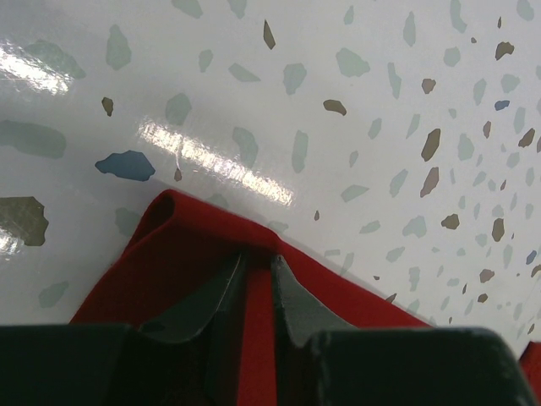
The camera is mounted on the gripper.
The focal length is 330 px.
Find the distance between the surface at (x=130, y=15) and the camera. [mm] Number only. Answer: 111
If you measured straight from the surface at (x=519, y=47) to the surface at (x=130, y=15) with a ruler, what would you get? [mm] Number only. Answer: 234
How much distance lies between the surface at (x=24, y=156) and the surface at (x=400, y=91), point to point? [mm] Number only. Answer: 169
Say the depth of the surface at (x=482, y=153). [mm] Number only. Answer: 220
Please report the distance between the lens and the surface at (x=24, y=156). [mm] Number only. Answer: 107
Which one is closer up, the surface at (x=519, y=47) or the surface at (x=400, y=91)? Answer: surface at (x=400, y=91)
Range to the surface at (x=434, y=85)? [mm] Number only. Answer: 185
